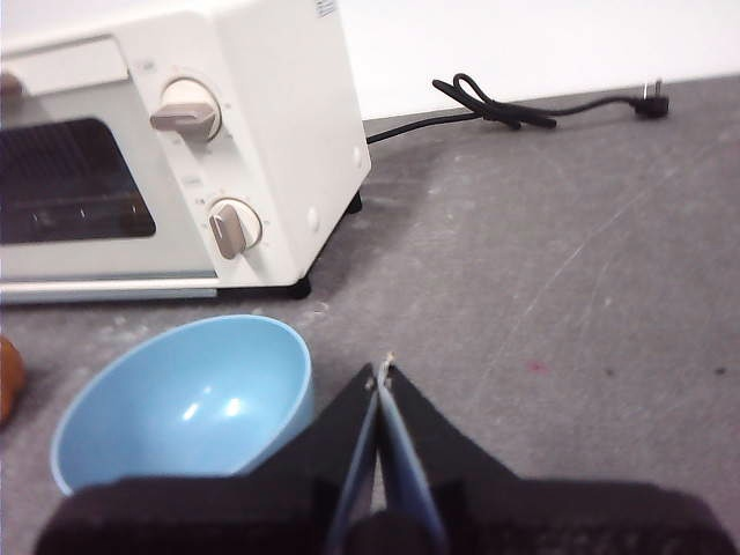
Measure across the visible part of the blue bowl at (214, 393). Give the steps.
True span ~ 12.4 cm
Opposite edges: (63, 415), (311, 385)
Span in the image = sqrt((311 - 63)**2 + (415 - 385)**2) = 250 px
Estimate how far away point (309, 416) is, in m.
0.244
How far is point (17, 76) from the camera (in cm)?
32.0
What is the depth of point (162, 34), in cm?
28.4
